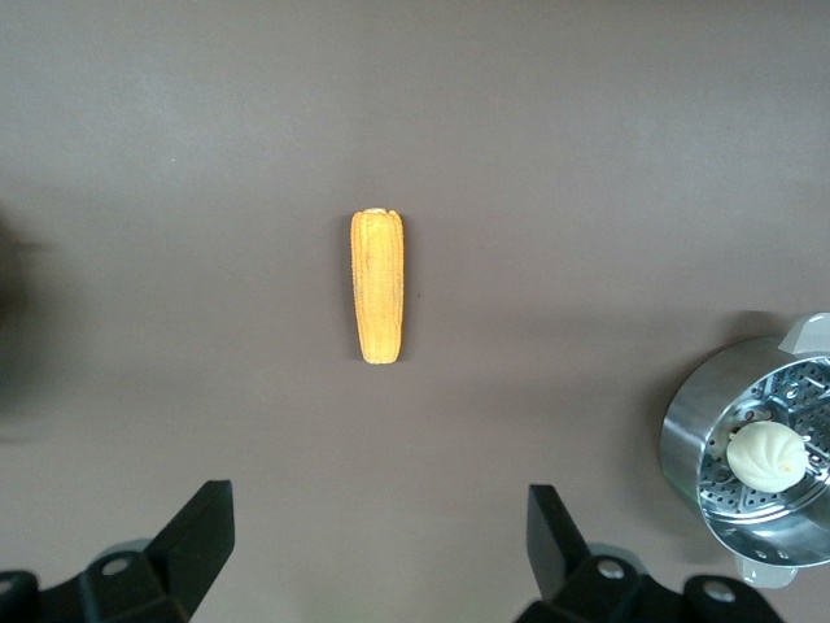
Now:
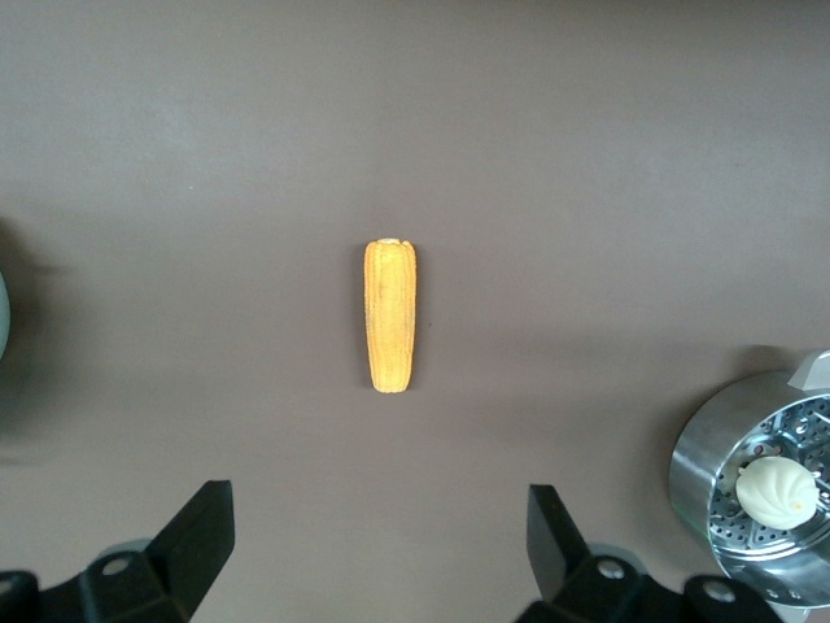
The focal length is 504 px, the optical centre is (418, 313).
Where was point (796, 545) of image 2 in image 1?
[786, 508]
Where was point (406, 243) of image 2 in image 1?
[392, 212]
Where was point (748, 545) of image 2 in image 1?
[739, 509]
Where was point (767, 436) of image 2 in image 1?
[758, 402]
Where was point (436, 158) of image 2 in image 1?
[421, 126]
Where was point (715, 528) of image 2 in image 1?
[705, 494]
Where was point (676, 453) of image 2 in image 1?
[667, 420]
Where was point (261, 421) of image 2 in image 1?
[252, 395]
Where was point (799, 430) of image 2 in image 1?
[790, 395]
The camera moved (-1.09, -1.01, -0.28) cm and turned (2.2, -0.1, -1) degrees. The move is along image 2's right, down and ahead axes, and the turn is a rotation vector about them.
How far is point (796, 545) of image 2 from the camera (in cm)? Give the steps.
Same point in image 1: (786, 508)
Lens distortion: small
With the camera's turn undone = (786, 508) rotated by (-2.2, 0.1, 1) degrees = (790, 537)
Shift in y = 537 - 545 = -8 px, too small to triangulate
Depth by eye ≈ 59.8 cm
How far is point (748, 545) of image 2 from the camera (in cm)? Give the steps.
Same point in image 1: (739, 509)
Lens distortion: small
With the camera's turn undone = (739, 509) rotated by (-2.2, 0.1, 1) degrees = (742, 538)
Shift in y = 538 - 545 = -7 px, too small to triangulate
Depth by eye ≈ 59.6 cm
